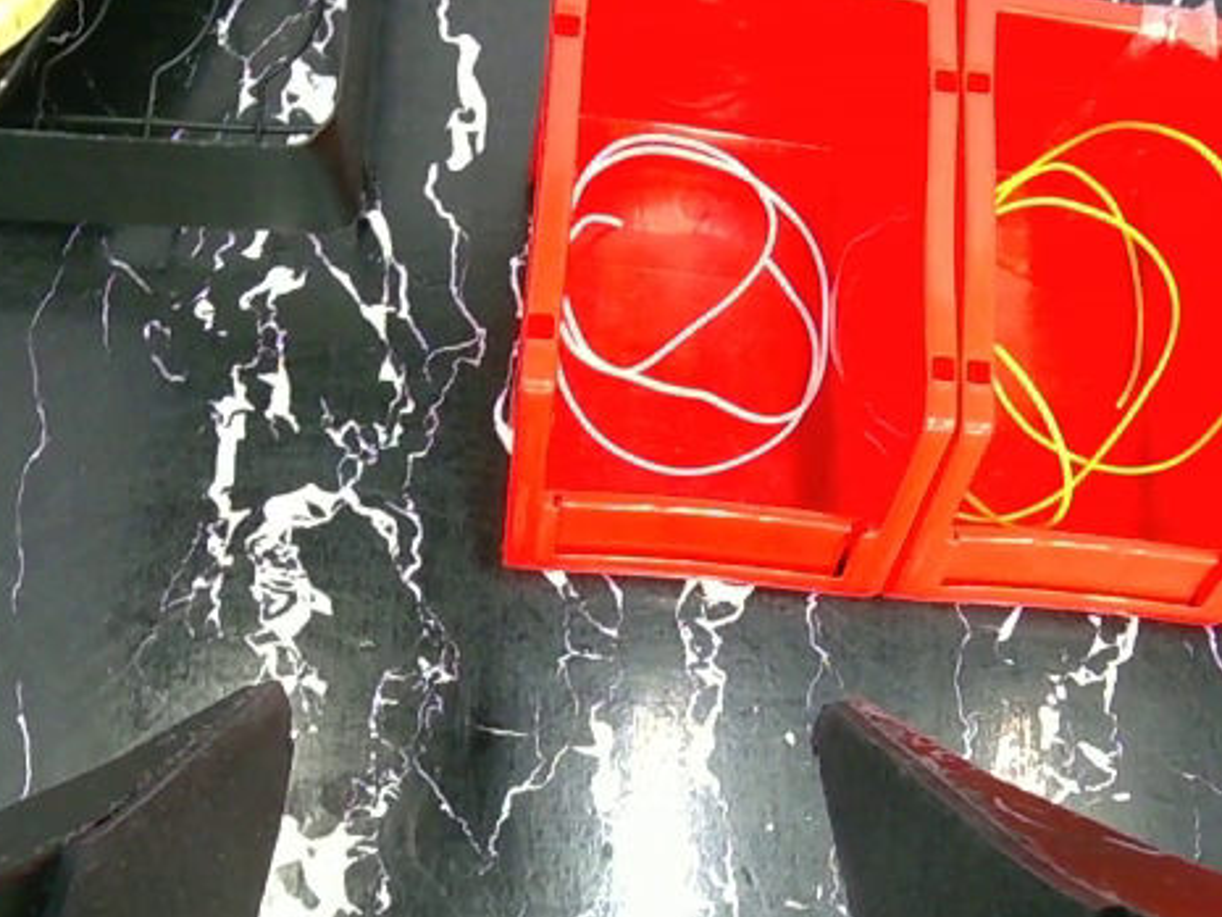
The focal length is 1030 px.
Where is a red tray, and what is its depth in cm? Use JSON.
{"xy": [813, 67], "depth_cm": 32.3}
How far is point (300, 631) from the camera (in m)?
0.329
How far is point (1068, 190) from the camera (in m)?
0.372
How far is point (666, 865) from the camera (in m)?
0.333
